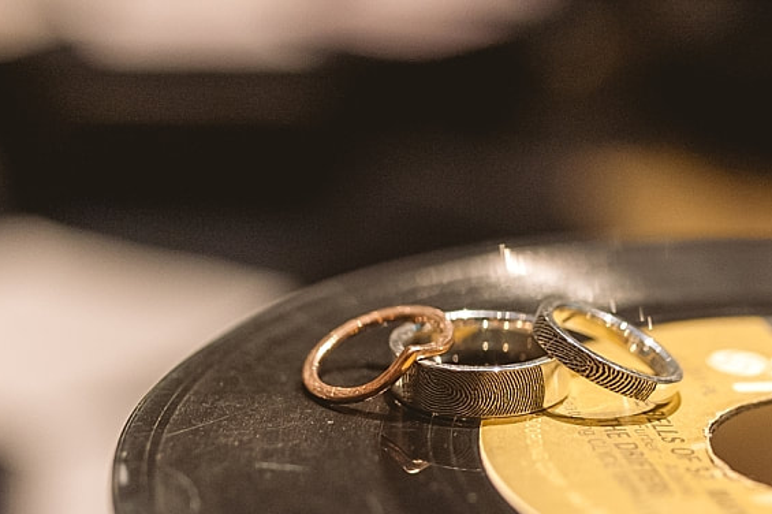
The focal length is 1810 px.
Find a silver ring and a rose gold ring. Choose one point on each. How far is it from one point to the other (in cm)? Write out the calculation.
Silver ring: pixel (481, 368), depth ≈ 19.9 cm
Rose gold ring: pixel (395, 367), depth ≈ 20.4 cm
Offset across the image ≈ 1.0 cm
Depth offset = 20.4 - 19.9 = 0.5 cm
Straight-line distance = √(offset across the image² + depth offset²) = √(1.0² + 0.5²) = 1.1 cm
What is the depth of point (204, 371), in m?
0.212
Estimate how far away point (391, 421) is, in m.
0.202
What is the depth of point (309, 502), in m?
0.185
